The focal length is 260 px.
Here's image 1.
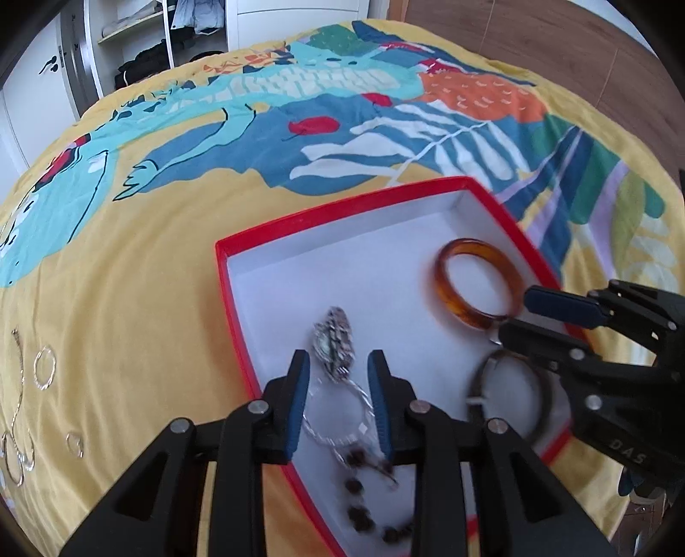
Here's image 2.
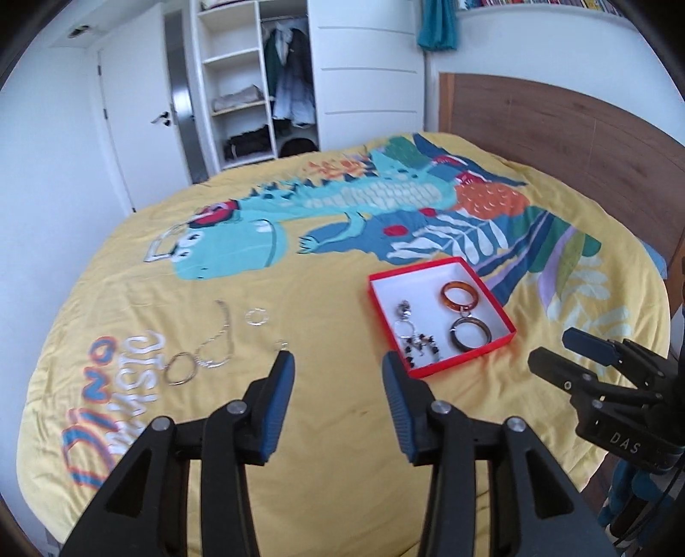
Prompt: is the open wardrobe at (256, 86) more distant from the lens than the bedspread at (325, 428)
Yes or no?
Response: yes

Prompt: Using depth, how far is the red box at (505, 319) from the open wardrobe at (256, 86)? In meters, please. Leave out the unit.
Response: 1.930

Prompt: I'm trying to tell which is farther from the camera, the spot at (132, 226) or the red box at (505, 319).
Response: spot at (132, 226)

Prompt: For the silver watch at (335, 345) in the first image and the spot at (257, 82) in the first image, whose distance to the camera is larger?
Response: spot at (257, 82) in the first image

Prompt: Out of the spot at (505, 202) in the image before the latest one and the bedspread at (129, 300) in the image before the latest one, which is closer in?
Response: bedspread at (129, 300) in the image before the latest one

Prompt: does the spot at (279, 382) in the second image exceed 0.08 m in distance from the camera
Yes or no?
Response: yes

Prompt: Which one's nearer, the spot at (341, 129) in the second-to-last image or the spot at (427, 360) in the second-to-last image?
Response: spot at (427, 360) in the second-to-last image

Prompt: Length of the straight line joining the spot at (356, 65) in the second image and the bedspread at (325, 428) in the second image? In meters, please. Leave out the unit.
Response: 1.755

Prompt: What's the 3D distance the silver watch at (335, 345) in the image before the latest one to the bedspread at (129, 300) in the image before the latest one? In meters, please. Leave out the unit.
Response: 0.157

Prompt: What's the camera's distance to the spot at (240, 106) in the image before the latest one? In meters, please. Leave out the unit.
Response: 0.303

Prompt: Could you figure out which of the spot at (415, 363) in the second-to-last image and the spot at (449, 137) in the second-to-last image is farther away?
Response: spot at (449, 137) in the second-to-last image

